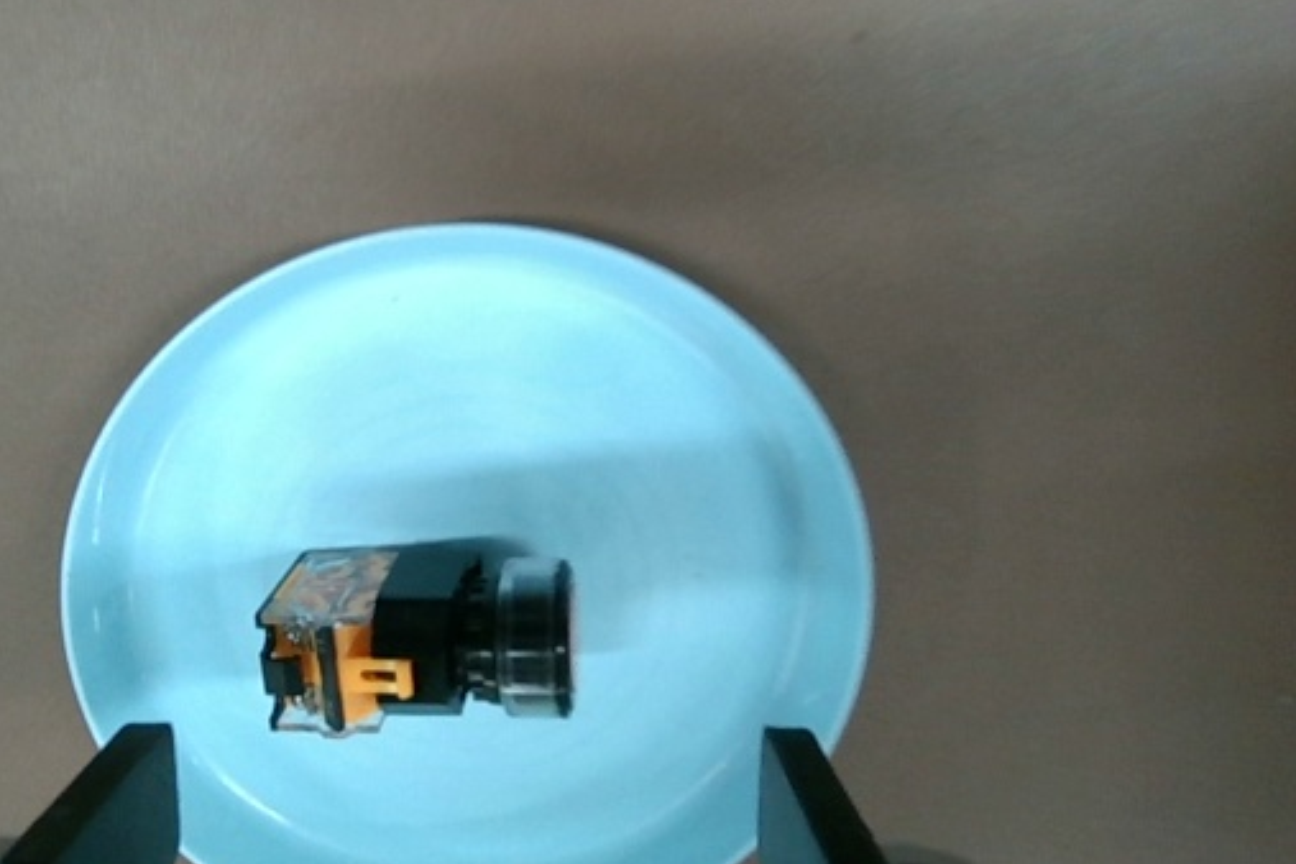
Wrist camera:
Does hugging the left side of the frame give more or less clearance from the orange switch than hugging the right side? less
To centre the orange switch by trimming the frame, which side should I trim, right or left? right
